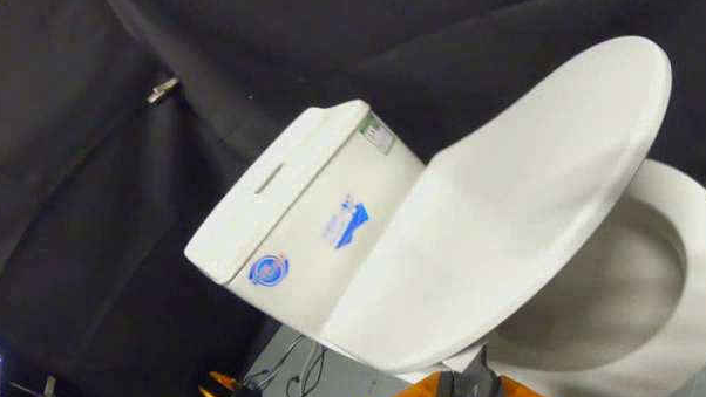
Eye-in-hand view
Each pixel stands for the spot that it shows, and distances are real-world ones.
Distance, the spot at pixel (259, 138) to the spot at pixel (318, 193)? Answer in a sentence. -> As the crow flies, the spot at pixel (259, 138) to the spot at pixel (318, 193) is 29.2 inches.
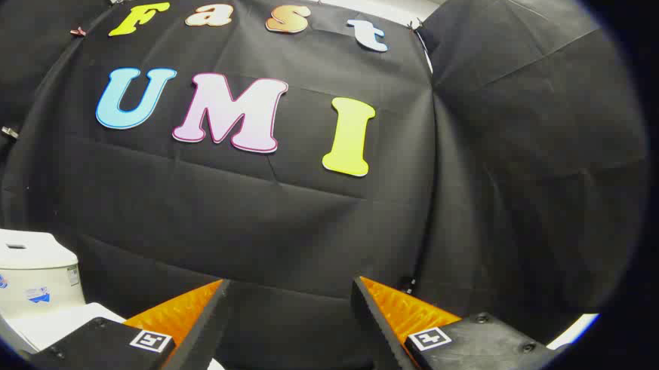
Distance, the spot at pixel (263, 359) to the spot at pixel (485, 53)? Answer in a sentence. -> As the crow flies, the spot at pixel (263, 359) to the spot at pixel (485, 53) is 52.6 inches.
